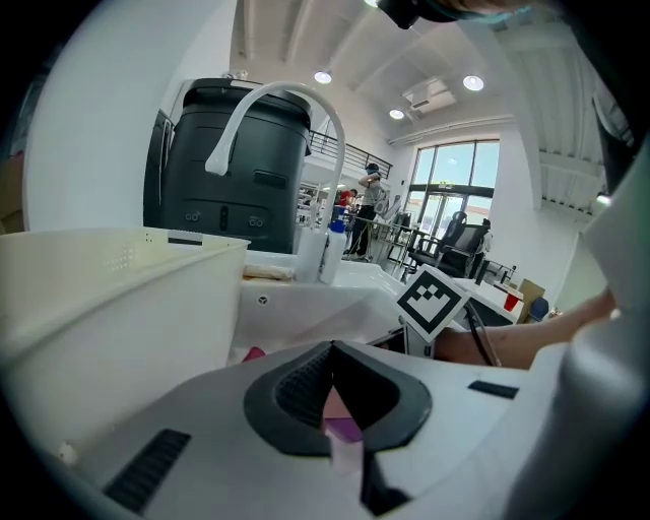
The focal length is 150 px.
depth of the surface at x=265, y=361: 73 millimetres.
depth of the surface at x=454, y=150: 3512 millimetres.
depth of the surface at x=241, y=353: 260 millimetres.
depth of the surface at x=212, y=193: 420 millimetres.
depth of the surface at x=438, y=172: 4166 millimetres.
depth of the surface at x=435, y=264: 1224 millimetres.
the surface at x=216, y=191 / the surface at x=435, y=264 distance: 1584 millimetres.
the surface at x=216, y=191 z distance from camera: 423 millimetres.
